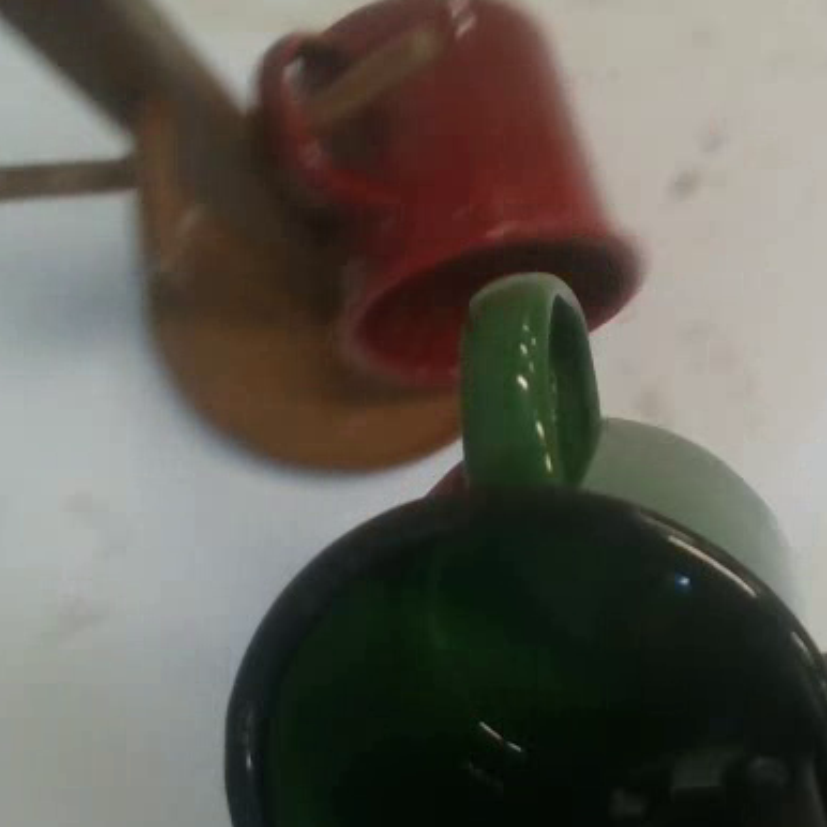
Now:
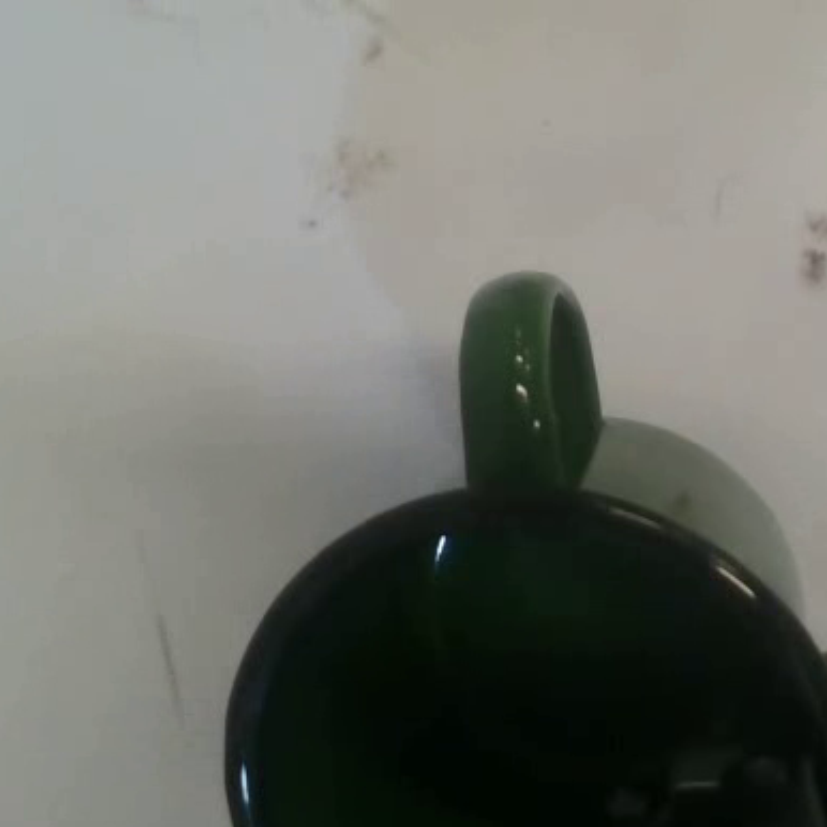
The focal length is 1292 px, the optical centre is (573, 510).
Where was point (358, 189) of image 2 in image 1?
[92, 627]
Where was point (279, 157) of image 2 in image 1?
[49, 597]
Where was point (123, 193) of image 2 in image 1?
out of view
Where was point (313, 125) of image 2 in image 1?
[76, 584]
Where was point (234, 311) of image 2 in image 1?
out of view
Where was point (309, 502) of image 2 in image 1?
[2, 813]
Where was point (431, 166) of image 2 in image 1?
[139, 623]
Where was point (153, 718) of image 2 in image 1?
out of view
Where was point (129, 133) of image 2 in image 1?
out of view
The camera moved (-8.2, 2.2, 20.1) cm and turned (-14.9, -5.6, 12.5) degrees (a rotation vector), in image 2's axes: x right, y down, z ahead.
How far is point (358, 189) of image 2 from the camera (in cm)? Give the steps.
Same point in image 1: (92, 627)
Lens distortion: small
With the camera's turn undone = (92, 627) rotated by (14.9, 5.6, -12.5) degrees = (230, 378)
Shift in y = 378 - 189 = 189 px
Pixels from centre = 378 - 510 = -132 px
Depth = (focal length * move down - pixels from centre * move ahead) / shift = (1292 * 2.2 - (-132) * 20.1) / 189 = (2842.4 - (-2653.2)) / 189 = 5495.6 / 189 = 29.1 cm
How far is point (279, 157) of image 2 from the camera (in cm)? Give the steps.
Same point in image 1: (49, 597)
Lens distortion: small
With the camera's turn undone = (49, 597) rotated by (14.9, 5.6, -12.5) degrees = (182, 359)
Shift in y = 359 - 157 = 202 px
Pixels from centre = 359 - 510 = -151 px
Depth = (focal length * move down - pixels from centre * move ahead) / shift = (1292 * 2.2 - (-151) * 20.1) / 202 = (2842.4 - (-3035.1)) / 202 = 5877.5 / 202 = 29.1 cm
